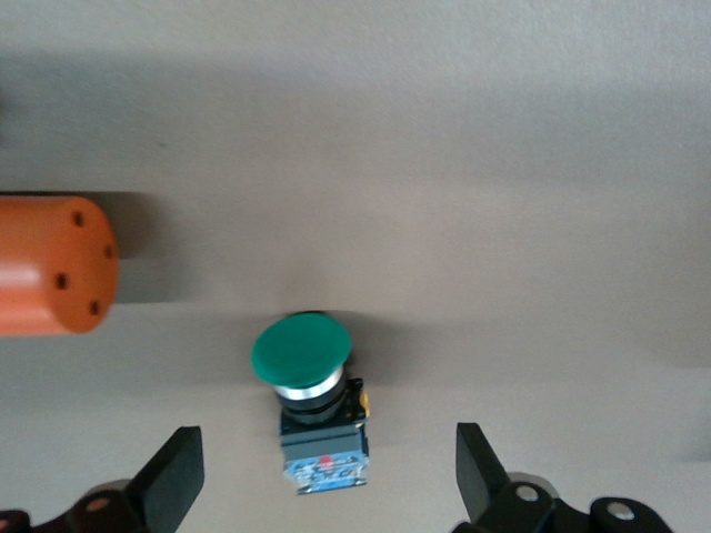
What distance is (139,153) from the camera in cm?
14.8

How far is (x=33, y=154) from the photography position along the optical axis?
145mm

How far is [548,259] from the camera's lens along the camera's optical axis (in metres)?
0.179

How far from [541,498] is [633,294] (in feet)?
0.416

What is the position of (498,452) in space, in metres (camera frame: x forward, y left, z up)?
(0.232, -0.075, -0.098)

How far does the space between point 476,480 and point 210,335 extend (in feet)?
0.393

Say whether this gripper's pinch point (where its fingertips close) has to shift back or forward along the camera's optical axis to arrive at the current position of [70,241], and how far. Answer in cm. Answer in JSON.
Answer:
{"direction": "back", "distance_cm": 3.1}

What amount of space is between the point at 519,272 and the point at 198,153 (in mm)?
134

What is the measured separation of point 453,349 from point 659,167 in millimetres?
110

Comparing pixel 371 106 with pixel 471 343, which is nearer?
pixel 371 106

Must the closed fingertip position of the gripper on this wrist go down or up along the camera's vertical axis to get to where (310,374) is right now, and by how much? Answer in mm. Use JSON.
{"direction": "up", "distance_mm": 24}

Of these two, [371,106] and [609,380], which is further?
[609,380]

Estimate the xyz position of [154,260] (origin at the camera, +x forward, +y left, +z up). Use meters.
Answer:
(0.166, 0.079, 0.004)

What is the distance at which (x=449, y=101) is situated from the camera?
0.147 m

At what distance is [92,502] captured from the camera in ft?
0.335

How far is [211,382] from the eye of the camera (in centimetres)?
19.6

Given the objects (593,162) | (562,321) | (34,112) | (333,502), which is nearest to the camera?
(34,112)

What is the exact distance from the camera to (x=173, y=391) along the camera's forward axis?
0.196 metres

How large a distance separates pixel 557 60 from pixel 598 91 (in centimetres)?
2.0

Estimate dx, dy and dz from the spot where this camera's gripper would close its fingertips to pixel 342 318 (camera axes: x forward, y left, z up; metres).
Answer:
(0.022, -0.003, 0.042)

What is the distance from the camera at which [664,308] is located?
195 mm

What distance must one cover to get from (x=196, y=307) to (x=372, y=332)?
0.075 meters

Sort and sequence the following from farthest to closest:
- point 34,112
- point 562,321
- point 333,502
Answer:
point 333,502, point 562,321, point 34,112

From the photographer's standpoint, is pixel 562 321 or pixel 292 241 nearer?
pixel 292 241

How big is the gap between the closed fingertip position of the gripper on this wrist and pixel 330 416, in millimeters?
12

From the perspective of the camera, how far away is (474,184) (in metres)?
0.161

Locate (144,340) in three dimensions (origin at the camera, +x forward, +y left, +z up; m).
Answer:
(0.182, 0.091, -0.029)
